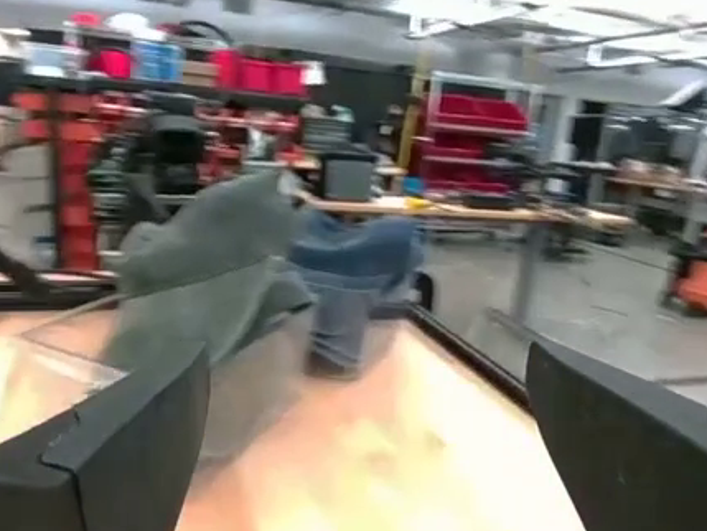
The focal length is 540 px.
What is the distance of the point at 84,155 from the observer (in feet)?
8.37

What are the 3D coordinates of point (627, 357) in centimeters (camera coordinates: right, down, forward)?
(149.7, 50.4, 303.1)

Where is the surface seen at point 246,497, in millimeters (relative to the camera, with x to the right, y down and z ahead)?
(-78, 168, 379)

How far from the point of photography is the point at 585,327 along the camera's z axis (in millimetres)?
3441

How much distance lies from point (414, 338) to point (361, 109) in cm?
463.8

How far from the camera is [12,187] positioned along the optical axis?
8.592 ft

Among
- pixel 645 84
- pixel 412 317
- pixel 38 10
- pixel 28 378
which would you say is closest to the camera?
pixel 28 378

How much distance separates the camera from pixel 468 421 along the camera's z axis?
1.738 ft

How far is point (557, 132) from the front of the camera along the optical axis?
5.59 m

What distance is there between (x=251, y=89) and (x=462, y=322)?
179.9cm

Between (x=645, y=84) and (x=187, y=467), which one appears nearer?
(x=187, y=467)

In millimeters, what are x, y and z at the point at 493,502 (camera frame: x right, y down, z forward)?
(106, 181, 412)

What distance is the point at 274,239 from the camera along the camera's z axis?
0.41m

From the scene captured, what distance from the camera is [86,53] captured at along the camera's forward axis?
8.402ft

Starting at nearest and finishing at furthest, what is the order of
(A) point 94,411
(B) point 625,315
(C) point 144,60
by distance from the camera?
(A) point 94,411 → (C) point 144,60 → (B) point 625,315

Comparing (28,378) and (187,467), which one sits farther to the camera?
(28,378)

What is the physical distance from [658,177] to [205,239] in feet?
19.38

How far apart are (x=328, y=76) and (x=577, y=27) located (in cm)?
256.7

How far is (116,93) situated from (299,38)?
340.7 centimetres

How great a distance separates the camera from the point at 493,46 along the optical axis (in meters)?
5.53

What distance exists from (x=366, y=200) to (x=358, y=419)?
7.043ft

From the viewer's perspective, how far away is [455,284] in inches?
156.69

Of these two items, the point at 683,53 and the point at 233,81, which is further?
the point at 683,53
